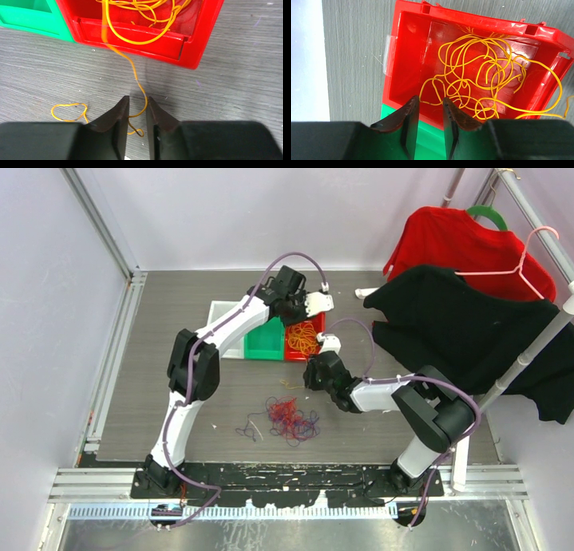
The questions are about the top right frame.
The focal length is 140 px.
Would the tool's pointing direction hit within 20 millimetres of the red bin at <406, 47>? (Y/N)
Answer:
N
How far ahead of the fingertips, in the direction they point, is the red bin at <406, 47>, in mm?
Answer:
57 millimetres
